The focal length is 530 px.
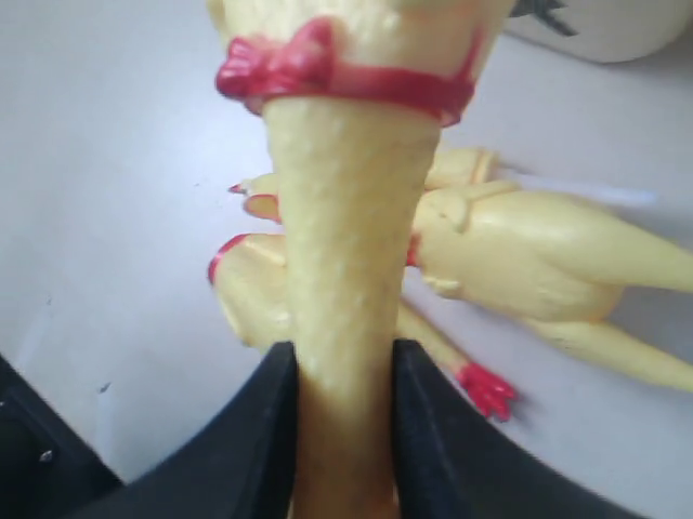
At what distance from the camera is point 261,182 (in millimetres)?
396

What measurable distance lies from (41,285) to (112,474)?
0.193 meters

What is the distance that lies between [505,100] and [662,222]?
5.09 inches

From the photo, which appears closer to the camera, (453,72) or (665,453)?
(453,72)

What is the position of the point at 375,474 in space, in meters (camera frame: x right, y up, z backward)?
(0.006, -0.047, -0.107)

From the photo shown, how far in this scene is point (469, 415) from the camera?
0.084 meters

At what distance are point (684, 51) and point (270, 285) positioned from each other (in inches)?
12.01

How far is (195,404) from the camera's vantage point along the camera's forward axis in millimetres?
435

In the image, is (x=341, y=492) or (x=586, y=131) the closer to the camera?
(x=341, y=492)

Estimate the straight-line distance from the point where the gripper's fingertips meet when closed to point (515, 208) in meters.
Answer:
0.199

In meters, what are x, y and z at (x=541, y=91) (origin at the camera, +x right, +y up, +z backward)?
(0.136, 0.100, -0.370)

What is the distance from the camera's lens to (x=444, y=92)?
9.3 centimetres

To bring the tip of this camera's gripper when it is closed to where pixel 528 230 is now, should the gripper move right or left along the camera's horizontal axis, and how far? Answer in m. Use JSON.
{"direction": "right", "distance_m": 0.097}

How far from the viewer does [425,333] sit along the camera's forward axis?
0.358 meters

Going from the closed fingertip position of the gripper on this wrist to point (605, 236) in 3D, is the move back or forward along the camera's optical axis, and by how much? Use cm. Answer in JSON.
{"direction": "forward", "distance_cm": 13.7}

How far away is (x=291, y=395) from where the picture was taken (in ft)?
0.336

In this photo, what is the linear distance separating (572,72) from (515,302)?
0.173 m

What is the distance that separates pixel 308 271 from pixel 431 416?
3.5 centimetres

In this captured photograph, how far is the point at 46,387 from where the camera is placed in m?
0.500

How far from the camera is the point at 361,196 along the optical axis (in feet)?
0.312

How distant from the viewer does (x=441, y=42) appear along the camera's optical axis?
0.089 meters

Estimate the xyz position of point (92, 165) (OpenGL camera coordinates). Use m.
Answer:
(-0.245, 0.069, -0.523)

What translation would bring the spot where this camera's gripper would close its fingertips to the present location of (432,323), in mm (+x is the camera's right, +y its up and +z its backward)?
(62, -29, -252)

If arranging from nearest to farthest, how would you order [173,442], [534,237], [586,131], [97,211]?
1. [534,237]
2. [586,131]
3. [173,442]
4. [97,211]

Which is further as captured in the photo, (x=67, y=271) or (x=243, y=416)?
(x=67, y=271)

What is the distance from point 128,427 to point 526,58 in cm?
43.1

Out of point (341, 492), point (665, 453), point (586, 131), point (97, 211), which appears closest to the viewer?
point (341, 492)
